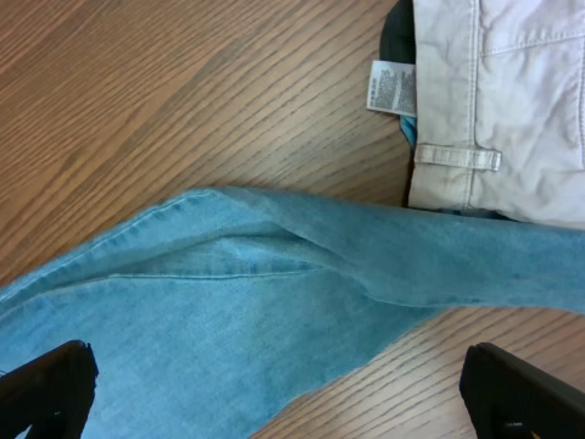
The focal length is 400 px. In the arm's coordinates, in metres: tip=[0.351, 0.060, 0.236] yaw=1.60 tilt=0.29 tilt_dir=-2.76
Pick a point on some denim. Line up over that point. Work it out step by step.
Denim: pixel (241, 294)
Where the gripper would land: (309, 218)
Offset right in the picture ≈ -0.060 m
Offset up in the picture ≈ -0.073 m
Picture right, in the arm's axes = (cos(yaw), sin(yaw)) = (cos(1.60), sin(1.60)) = (-0.029, 1.000)
Picture up, in the arm's axes = (-sin(yaw), cos(yaw)) = (-1.000, -0.029)
Move = offset right · picture right + offset up · picture up = -0.060 · (-0.029, 1.000) + (-0.073) · (-1.000, -0.029) = (0.075, -0.058) m
New position = tip + move = (0.351, 0.060) + (0.075, -0.058) = (0.426, 0.002) m
Length of the move = √(0.075² + (-0.058)²) = 0.095 m
Lined up before the move (within 0.02 m)? 0.095 ≥ 0.02, so no
